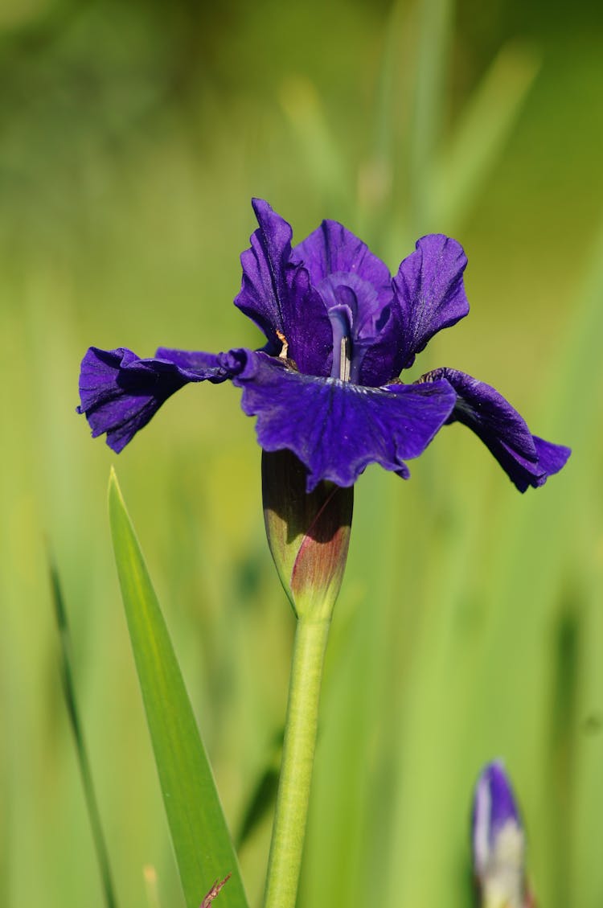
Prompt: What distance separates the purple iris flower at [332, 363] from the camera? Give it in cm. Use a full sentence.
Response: The distance from the camera to the purple iris flower at [332, 363] is 31.6 cm.

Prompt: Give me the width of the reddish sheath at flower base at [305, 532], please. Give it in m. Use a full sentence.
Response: To grasp the reddish sheath at flower base at [305, 532], the gripper must open about 0.015 m.

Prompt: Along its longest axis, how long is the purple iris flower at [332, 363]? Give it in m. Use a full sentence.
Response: In the real world, the longest dimension of the purple iris flower at [332, 363] is about 0.093 m.

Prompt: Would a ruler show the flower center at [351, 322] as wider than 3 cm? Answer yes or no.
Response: No

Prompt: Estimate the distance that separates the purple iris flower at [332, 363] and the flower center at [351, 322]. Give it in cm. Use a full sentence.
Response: The direct distance between the purple iris flower at [332, 363] and the flower center at [351, 322] works out to 1.0 cm.

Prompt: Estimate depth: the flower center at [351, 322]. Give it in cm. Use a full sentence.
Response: Relative to the camera, the flower center at [351, 322] sits at a depth of 31.9 cm.

